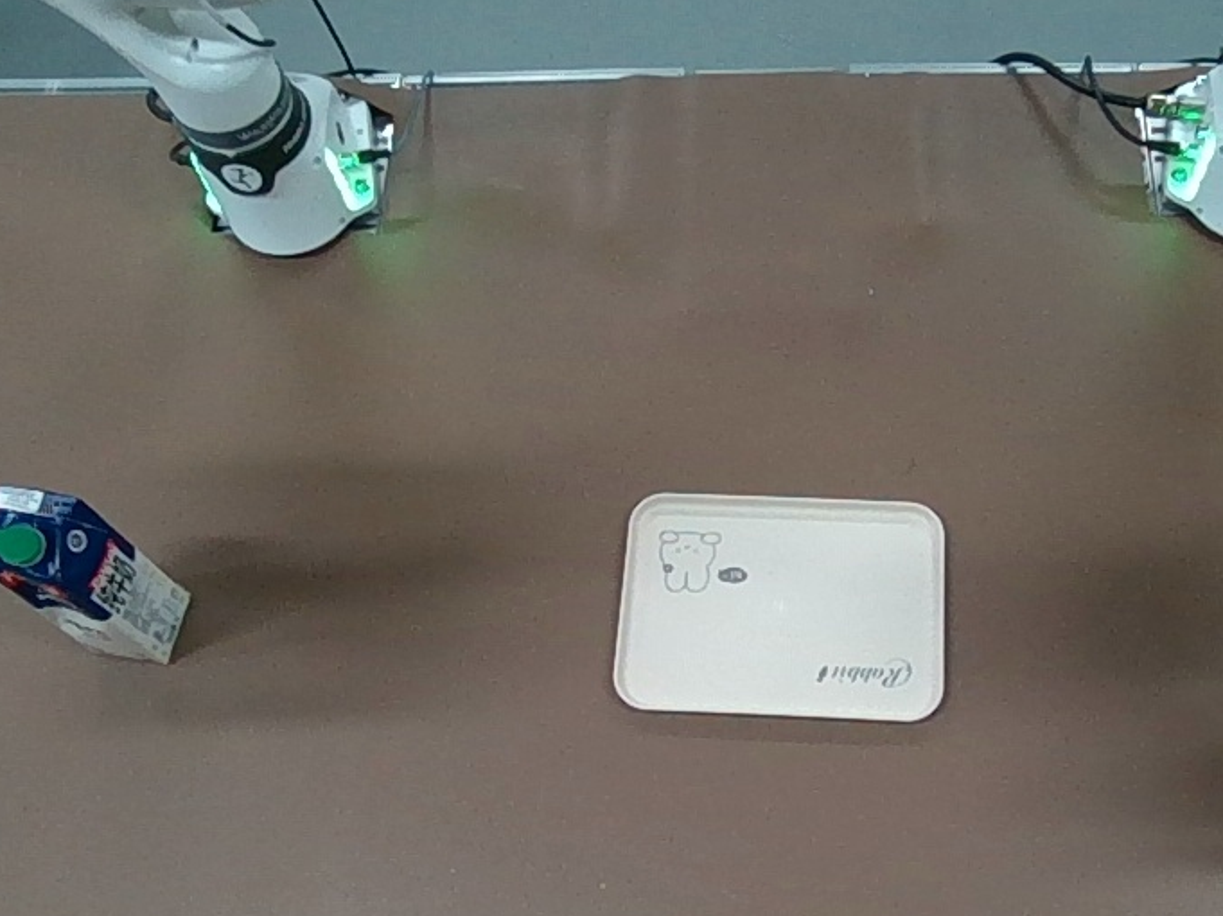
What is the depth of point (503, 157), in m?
1.322
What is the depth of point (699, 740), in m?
1.087
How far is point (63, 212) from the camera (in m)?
1.312
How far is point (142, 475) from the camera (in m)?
1.197
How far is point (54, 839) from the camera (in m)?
1.069
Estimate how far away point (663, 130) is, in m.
1.327
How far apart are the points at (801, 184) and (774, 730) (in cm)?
61.3
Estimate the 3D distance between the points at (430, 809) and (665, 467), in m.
0.399
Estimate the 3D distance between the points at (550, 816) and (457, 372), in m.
0.481
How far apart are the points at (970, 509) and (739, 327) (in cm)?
31.0
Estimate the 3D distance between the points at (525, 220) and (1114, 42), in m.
1.640
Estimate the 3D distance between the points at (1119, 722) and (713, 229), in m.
0.668
